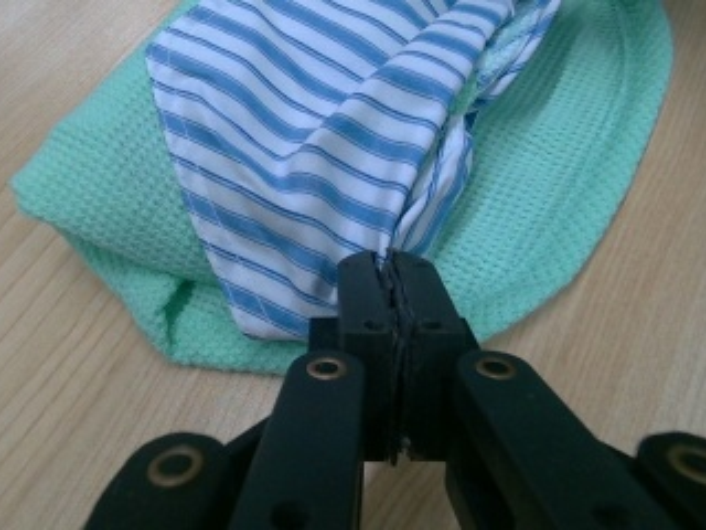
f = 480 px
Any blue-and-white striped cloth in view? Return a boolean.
True
